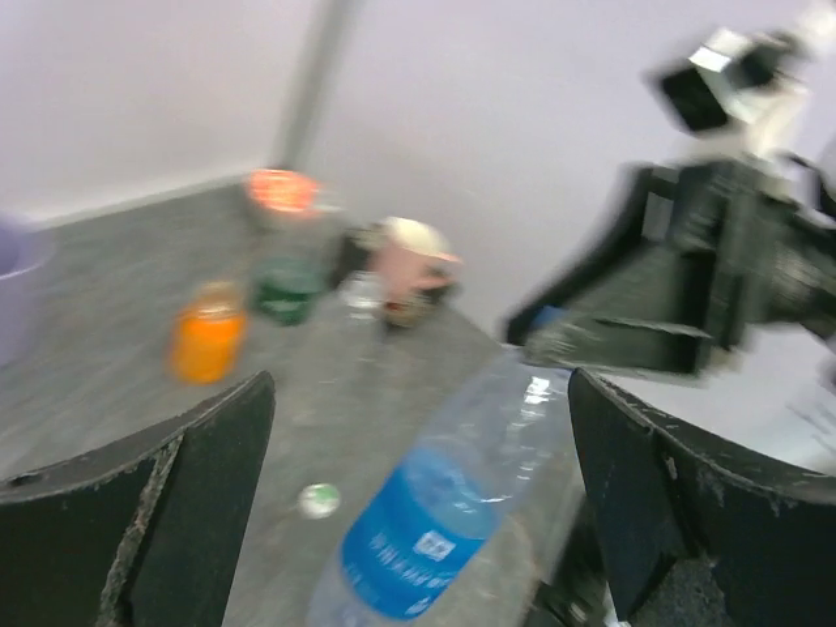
Poking the short orange bottle @ column 210, row 327 so it drifts toward the translucent blue bottle @ column 465, row 473: left or right side, as the camera sees it?
left

To touch the short orange bottle @ column 210, row 327 and then the translucent blue bottle @ column 465, row 473, should the gripper travel to the left or right?
right

Sorting items by how far they are from the camera, closest first, does the short orange bottle @ column 210, row 327 come after the translucent blue bottle @ column 465, row 473?
yes

If a fog effect that thickens with distance were added to this image, which of the short orange bottle @ column 210, row 327 or the translucent blue bottle @ column 465, row 473 would look more washed out?
the short orange bottle

